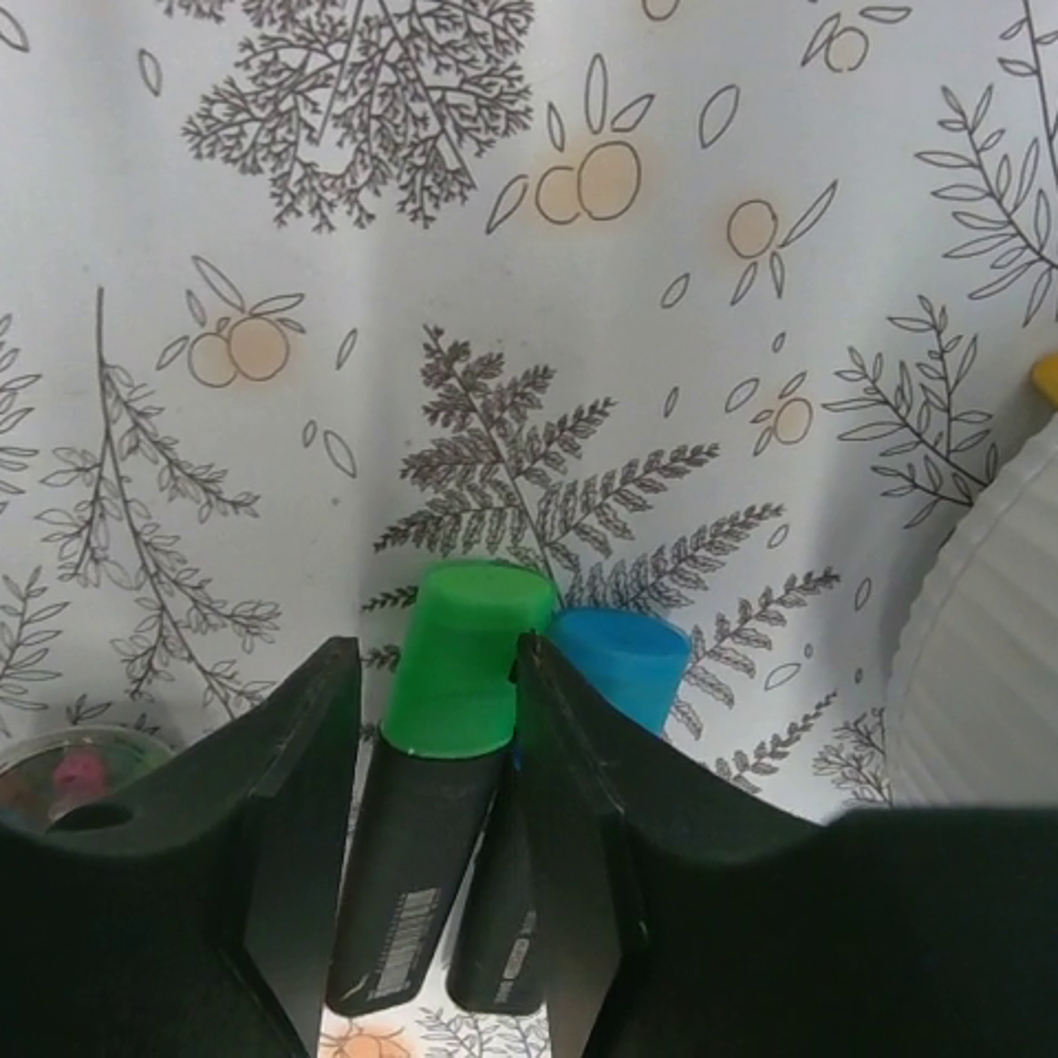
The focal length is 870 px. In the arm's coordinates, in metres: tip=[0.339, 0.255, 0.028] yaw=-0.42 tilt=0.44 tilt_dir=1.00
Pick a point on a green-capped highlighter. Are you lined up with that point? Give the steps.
Green-capped highlighter: at (446, 732)
Where the gripper would land: (435, 649)
Offset right in the picture ≈ 0.001 m
Offset up in the picture ≈ -0.015 m
Picture right, in the arm's axes = (cos(yaw), sin(yaw)) = (cos(-0.42), sin(-0.42)) = (0.913, -0.408)
Picture up, in the arm's axes = (-sin(yaw), cos(yaw)) = (0.408, 0.913)
Move = offset right × picture right + offset up × picture up = 0.001 × (0.913, -0.408) + (-0.015) × (0.408, 0.913) = (-0.005, -0.014) m
Goal = tip + move = (0.339, 0.255) + (-0.005, -0.014) = (0.334, 0.241) m
Length of the move = √((-0.005)² + (-0.014)²) = 0.015 m
Lined up (within 0.02 m)? 0.015 < 0.02, so yes
